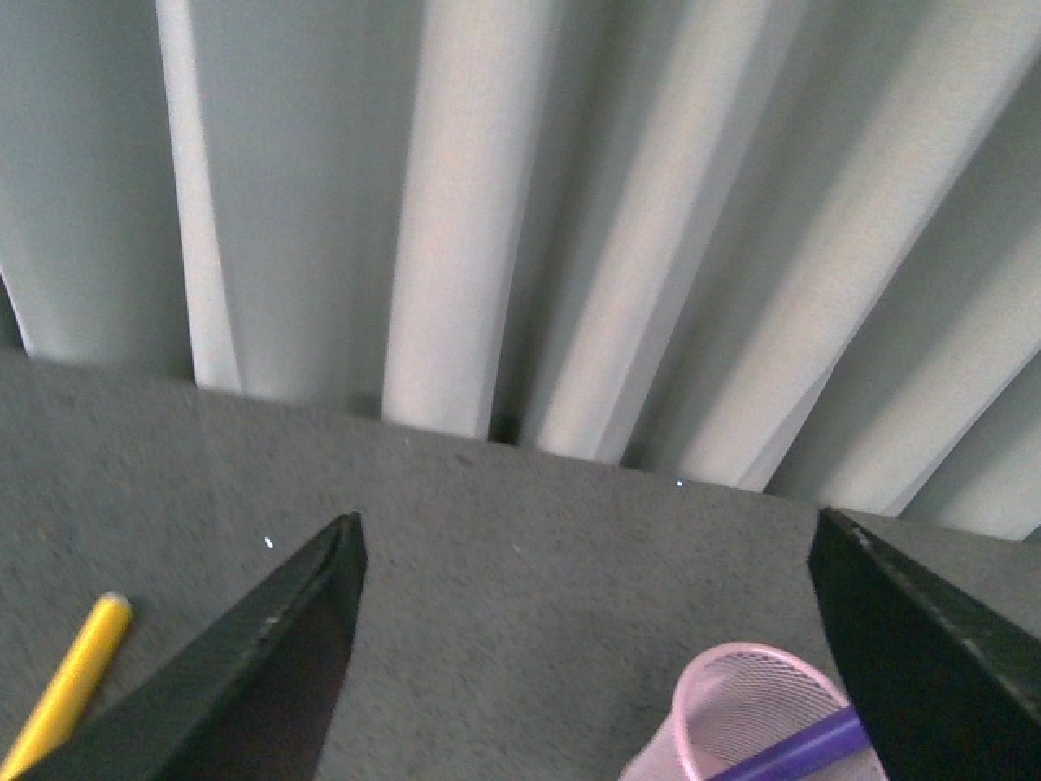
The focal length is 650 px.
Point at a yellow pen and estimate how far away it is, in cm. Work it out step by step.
Pixel: (75, 692)
Endpoints: (51, 681), (89, 703)
Size in pixels = √((89 - 51)² + (703 - 681)²) = 44 px
Actual size ≈ 2.0 cm
Distance = focal length · actual size / size in pixels = 650 · 2.0 / 44 = 29.5 cm
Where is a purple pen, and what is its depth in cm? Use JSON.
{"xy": [799, 750], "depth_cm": 26.8}
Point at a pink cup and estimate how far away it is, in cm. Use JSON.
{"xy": [740, 715], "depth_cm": 29.9}
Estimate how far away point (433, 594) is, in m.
0.398
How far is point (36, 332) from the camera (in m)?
0.475
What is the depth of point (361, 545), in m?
0.101
